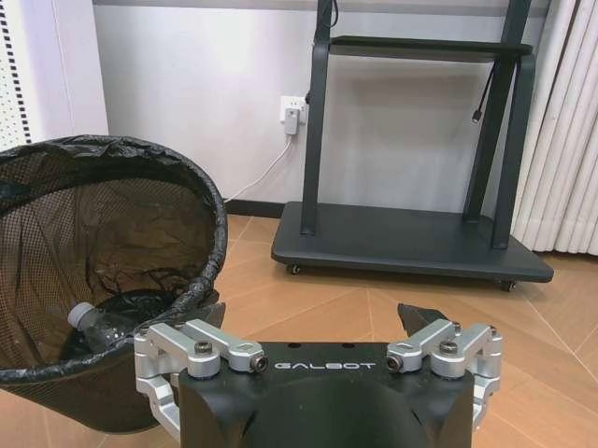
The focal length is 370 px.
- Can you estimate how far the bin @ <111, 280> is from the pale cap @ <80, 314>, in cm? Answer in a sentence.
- A string stretched from the pale cap @ <80, 314> to the bin @ <111, 280> would measure 4.9 cm.
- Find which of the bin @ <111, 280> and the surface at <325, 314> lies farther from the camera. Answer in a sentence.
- Between the bin @ <111, 280> and the surface at <325, 314>, the object deeper in the scene is the surface at <325, 314>.
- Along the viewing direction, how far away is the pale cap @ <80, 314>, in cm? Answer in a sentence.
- The camera sees the pale cap @ <80, 314> at a depth of 42.3 cm.
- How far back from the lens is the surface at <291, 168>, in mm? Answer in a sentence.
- The surface at <291, 168> sits 1303 mm from the camera.
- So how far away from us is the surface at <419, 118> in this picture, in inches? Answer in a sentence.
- The surface at <419, 118> is at a depth of 47.0 in.
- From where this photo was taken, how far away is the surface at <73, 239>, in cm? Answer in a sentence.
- The estimated depth of the surface at <73, 239> from the camera is 39.0 cm.
